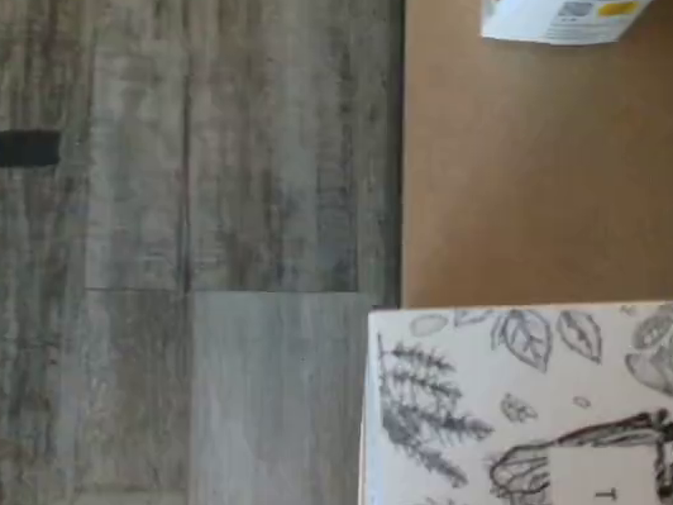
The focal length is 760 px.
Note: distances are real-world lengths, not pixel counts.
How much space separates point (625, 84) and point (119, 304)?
10.09 inches

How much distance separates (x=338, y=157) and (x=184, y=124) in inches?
3.18

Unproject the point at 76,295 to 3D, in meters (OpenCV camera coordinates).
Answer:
(-0.129, 0.021, 0.383)

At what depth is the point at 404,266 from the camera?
0.315 meters

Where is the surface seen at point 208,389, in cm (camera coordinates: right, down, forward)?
(-6.3, 6.7, 37.6)

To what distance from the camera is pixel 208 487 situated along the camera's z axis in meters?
0.369

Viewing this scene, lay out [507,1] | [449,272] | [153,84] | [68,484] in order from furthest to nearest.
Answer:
[153,84] > [68,484] > [449,272] > [507,1]

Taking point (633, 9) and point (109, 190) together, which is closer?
point (633, 9)

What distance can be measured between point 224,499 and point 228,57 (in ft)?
0.732

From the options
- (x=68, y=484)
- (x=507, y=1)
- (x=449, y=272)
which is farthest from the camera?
(x=68, y=484)

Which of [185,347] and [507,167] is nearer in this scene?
[507,167]

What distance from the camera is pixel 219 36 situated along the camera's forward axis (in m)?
0.405

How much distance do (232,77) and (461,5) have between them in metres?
0.130

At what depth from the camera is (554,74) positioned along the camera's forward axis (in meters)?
0.324

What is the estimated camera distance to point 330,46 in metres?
0.405

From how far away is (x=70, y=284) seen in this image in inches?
15.11

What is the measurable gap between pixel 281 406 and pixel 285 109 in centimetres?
15.2

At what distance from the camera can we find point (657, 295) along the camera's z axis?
31.1 cm

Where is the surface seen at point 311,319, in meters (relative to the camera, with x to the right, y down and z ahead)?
(-0.012, 0.034, 0.382)

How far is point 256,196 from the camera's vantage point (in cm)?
39.2

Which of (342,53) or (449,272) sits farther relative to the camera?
(342,53)

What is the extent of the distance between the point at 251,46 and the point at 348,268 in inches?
5.02

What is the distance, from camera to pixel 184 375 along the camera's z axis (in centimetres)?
37.7
